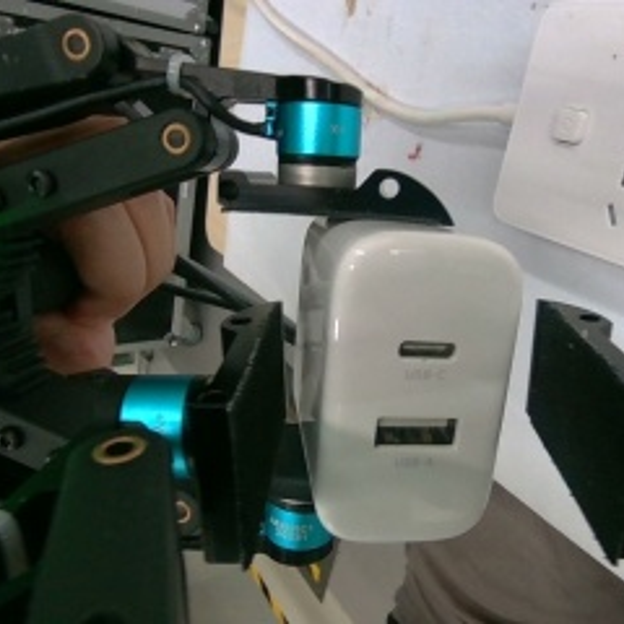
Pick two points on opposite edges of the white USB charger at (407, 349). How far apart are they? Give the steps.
True size ≈ 3.9 cm
Edge pixels: (395, 541), (415, 225)
Apparent size = √((415 - 395)² + (541 - 225)²) = 317 px
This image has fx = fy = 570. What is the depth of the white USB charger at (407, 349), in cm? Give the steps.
Depth = focal length × true size / apparent size = 570 × 3.9 / 317 = 7.0 cm
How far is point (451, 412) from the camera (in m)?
0.067
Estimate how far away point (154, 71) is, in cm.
8.1
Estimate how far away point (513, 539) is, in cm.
44.1
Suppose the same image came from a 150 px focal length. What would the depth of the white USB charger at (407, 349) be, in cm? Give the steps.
Depth = focal length × true size / apparent size = 150 × 3.9 / 317 = 1.8 cm
